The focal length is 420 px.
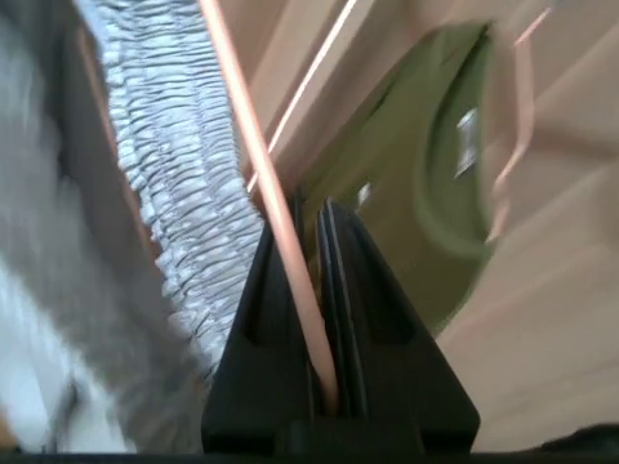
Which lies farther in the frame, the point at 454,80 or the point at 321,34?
the point at 321,34

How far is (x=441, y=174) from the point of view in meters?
0.38

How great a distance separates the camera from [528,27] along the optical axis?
48.6cm

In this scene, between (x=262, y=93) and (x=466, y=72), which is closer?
(x=466, y=72)

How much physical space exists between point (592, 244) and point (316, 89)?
1.480ft

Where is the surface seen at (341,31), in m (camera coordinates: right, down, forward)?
(0.043, -0.277, 0.576)

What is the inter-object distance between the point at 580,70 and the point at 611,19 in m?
0.06

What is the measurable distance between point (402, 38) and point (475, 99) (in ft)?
0.73

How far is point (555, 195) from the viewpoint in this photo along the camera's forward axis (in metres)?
0.59

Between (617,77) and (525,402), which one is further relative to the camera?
(525,402)

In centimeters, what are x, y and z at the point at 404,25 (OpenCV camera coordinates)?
(12.1, -26.6, 54.2)

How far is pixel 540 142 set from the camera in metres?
0.56

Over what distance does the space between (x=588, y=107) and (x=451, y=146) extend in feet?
0.82

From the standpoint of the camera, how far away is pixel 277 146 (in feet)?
2.39

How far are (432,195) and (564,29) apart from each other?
0.27 metres

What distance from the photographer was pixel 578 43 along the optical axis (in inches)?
18.58

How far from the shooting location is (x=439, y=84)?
0.43 metres

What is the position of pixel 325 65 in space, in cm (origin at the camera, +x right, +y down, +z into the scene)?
(2.2, -24.4, 60.9)

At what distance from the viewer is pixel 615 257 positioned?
1.963 ft

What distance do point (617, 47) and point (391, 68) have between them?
246mm

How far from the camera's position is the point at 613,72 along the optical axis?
480mm
